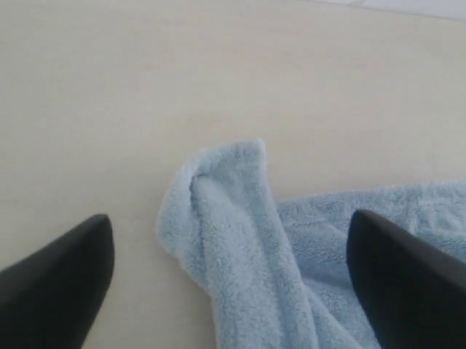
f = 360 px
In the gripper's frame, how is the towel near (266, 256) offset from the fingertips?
right: 23 millimeters, down: 83 millimeters, forward: 114 millimeters

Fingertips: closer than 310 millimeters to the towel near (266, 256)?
yes

